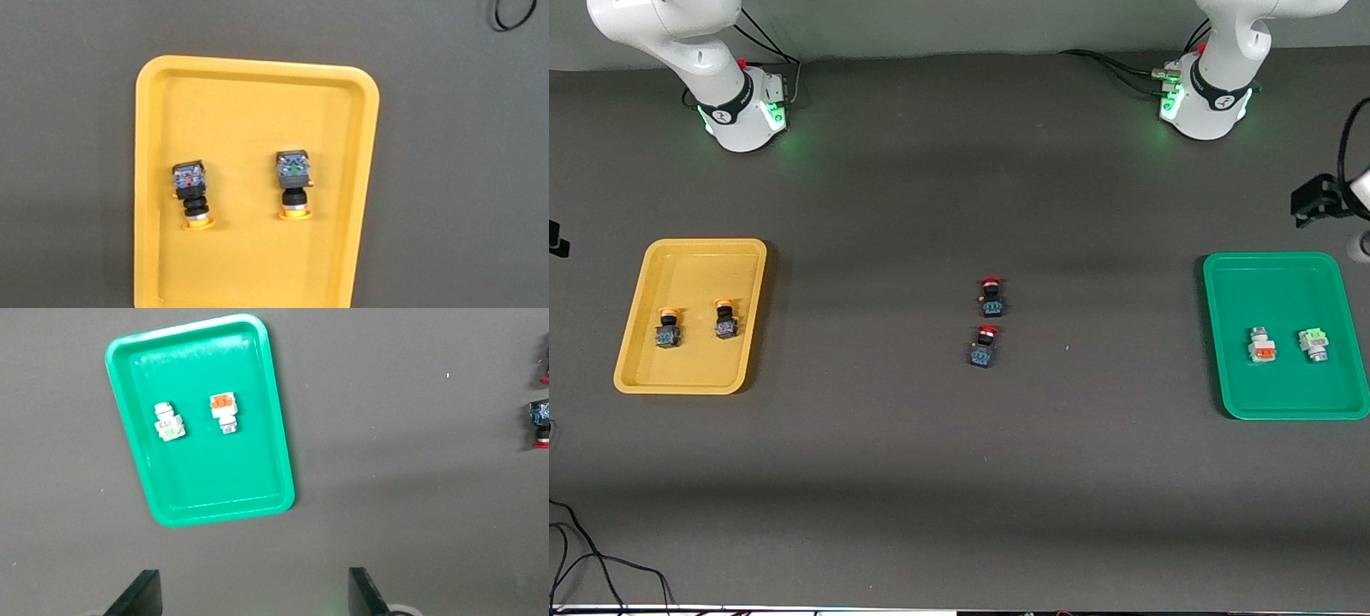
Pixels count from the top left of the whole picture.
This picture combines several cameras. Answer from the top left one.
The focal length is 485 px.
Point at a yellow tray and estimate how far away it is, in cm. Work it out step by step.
Position in the image: (254, 283)
Edges: (135, 191), (364, 206)
Span in the image = sqrt((364 - 135)^2 + (206 - 191)^2) = 229 px
Actual span ≈ 26.5 cm
Depth = focal length * actual span / span in the image = 485 * 26.5 / 229 = 56.1 cm
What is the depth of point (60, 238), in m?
0.61
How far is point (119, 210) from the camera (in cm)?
59.8
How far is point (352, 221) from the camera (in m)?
0.56
